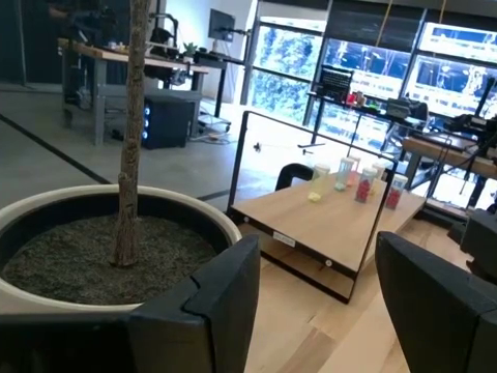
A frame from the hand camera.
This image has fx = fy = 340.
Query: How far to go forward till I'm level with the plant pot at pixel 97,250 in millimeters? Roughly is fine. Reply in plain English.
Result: That'd be 72 mm.
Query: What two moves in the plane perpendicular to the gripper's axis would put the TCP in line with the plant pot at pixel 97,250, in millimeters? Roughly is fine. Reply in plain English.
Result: In the tool frame, pointing the fingers straight at the plant pot at pixel 97,250 calls for a shift of 120 mm left and 43 mm down.
